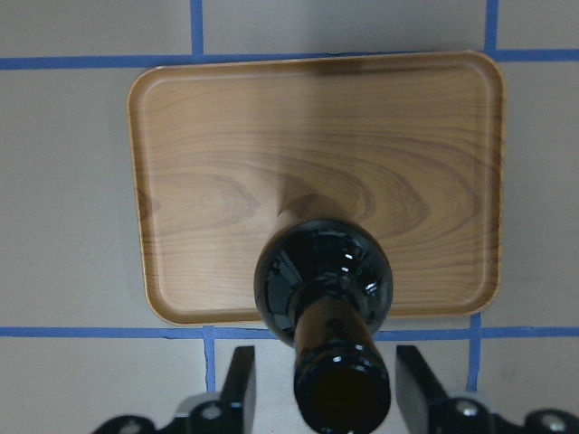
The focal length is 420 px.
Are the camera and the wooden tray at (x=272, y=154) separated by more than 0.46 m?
No
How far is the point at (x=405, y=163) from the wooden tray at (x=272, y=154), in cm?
About 11.4 cm
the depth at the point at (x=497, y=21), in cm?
About 34.2 cm
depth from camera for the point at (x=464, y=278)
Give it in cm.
About 37.0 cm
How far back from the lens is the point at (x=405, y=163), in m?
About 0.357 m
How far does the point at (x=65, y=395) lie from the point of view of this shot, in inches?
About 15.7 in
